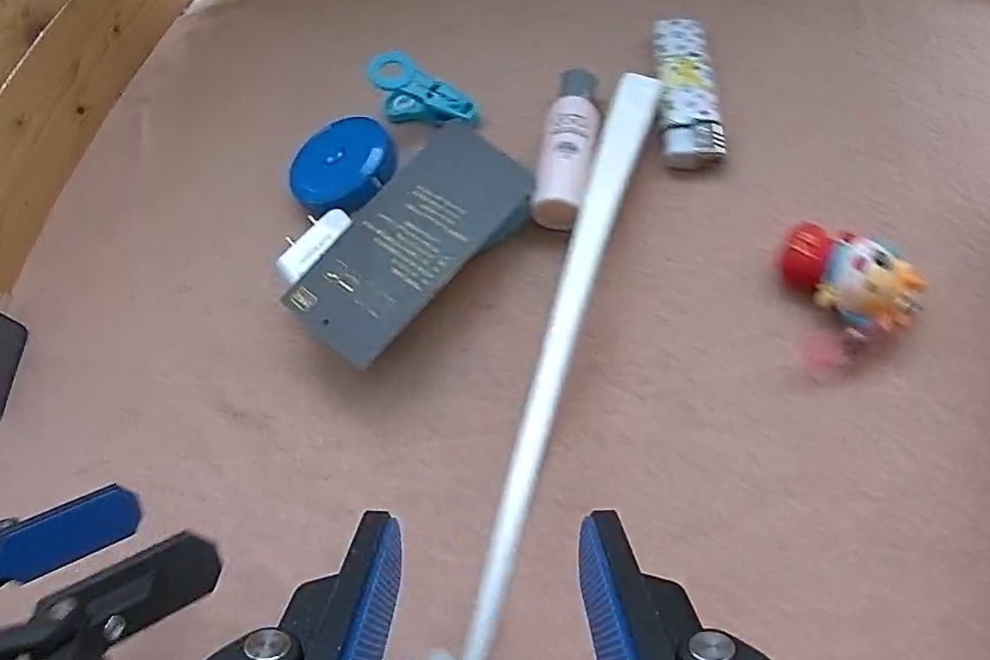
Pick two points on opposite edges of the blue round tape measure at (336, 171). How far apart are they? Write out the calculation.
Real span ≈ 4.9 cm
Endpoints: (300, 205), (384, 128)
Span in the image = √((384 − 300)² + (205 − 128)²) = 114 px
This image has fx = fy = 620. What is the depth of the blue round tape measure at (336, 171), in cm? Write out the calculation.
Distance from the camera = focal length × real span / span in the image = 620 × 4.9 / 114 = 26.6 cm
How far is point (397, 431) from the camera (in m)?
0.21
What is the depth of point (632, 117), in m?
0.21
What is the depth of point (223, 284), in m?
0.27
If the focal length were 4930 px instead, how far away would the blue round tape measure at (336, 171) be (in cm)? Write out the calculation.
Distance from the camera = focal length × real span / span in the image = 4930 × 4.9 / 114 = 211.9 cm
